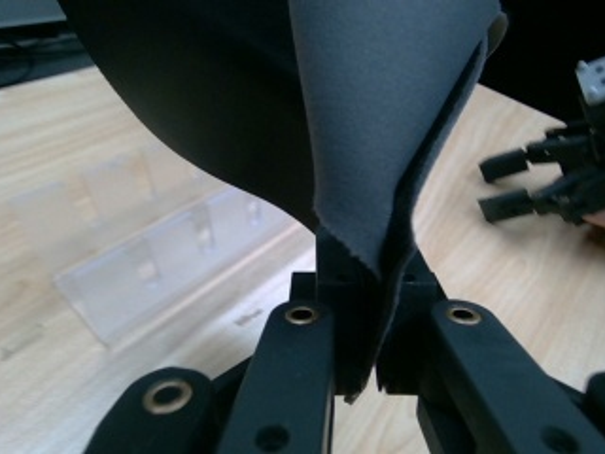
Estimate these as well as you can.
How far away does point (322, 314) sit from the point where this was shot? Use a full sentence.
The image puts point (322, 314) at a depth of 7.8 cm.
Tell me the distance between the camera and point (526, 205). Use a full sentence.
Relative to the camera, point (526, 205) sits at a depth of 39.4 cm.
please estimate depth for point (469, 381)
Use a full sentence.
From where the picture was taken, point (469, 381) is about 6.0 cm away.
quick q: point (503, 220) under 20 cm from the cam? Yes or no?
no
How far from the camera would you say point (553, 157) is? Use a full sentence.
The estimated depth of point (553, 157) from the camera is 39.4 cm.
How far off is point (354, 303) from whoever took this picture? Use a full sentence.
The depth at point (354, 303) is 8.5 cm.
